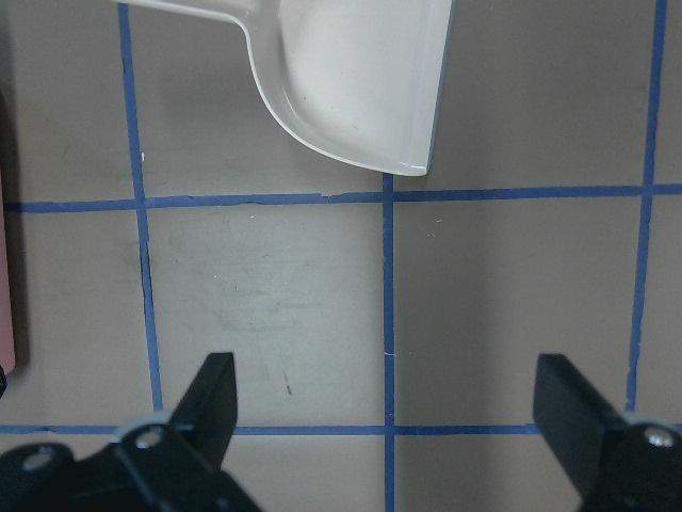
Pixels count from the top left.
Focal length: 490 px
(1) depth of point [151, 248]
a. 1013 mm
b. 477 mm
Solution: b
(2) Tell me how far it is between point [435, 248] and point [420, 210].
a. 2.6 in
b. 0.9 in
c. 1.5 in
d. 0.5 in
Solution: c
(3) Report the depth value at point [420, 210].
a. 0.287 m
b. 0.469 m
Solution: b
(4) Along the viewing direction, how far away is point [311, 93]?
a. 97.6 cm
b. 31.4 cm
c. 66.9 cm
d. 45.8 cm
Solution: d
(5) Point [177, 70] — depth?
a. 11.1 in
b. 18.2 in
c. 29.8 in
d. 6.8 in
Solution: b
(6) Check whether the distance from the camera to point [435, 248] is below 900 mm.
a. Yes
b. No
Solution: a
